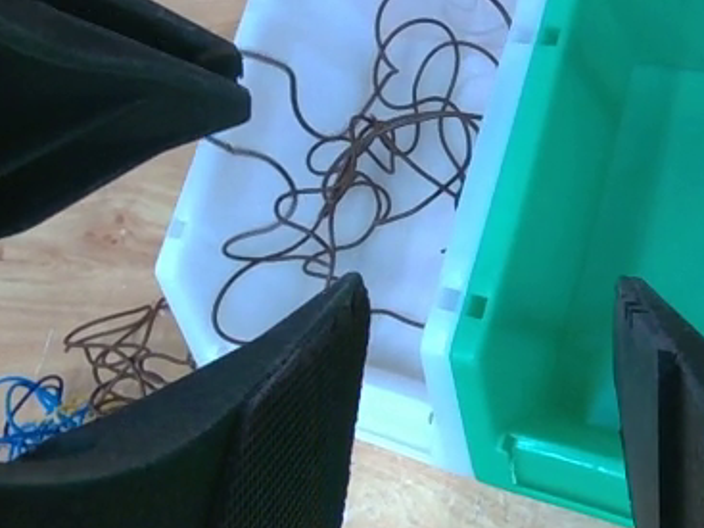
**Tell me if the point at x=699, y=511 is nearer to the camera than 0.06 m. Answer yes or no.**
No.

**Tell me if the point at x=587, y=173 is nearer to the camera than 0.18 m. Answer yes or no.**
No.

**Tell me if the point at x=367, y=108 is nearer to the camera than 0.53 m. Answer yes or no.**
Yes.

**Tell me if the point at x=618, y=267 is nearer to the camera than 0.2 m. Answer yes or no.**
No.

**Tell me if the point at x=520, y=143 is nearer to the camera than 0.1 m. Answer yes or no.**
No.

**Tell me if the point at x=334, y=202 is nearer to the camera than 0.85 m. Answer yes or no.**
Yes.

